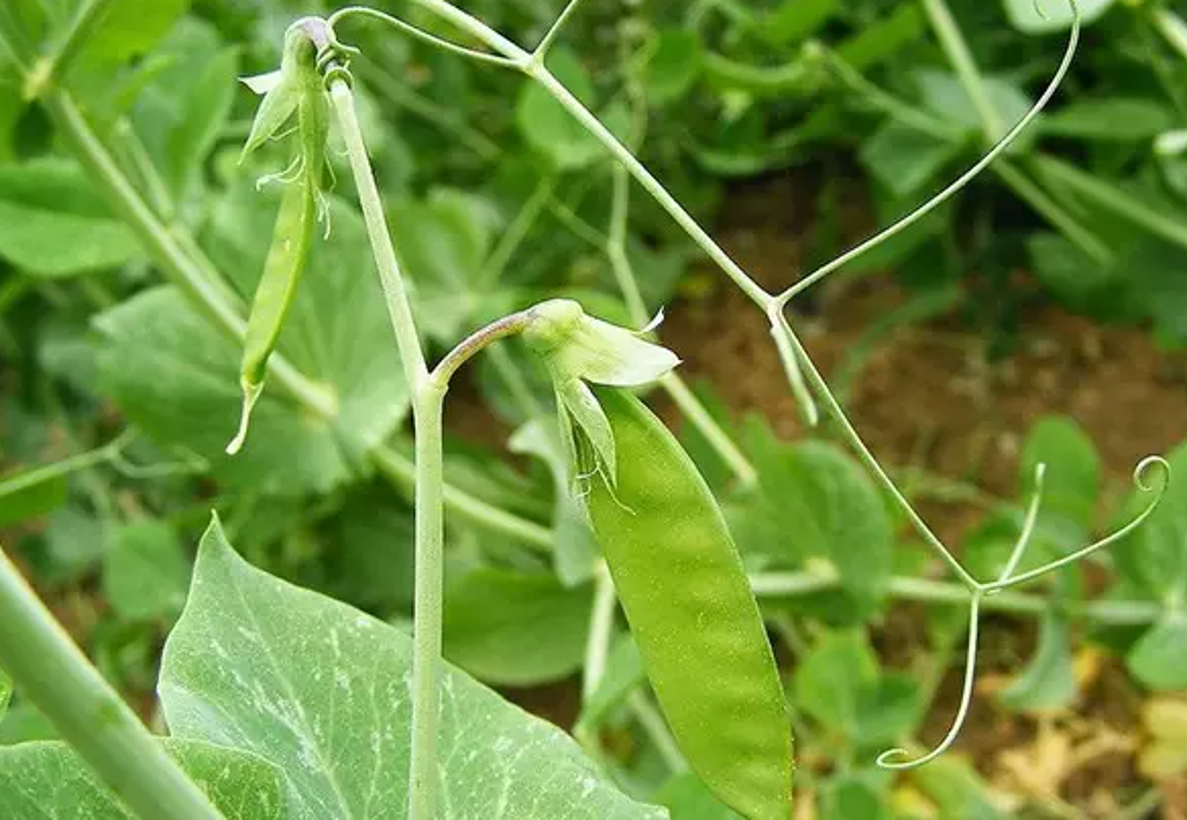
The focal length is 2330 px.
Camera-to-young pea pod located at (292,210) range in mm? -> About 277 mm.
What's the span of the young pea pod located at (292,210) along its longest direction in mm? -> About 50 mm.
